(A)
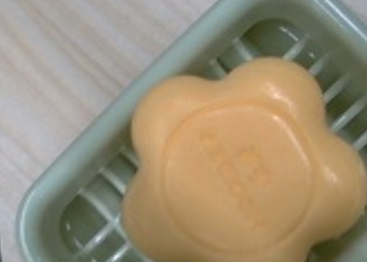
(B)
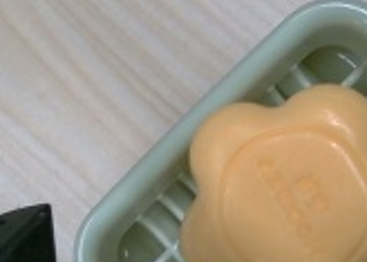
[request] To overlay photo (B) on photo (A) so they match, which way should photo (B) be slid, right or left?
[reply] Left
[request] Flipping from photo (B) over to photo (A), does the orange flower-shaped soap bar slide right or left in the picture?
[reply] Left
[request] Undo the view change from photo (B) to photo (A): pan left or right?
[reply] Left
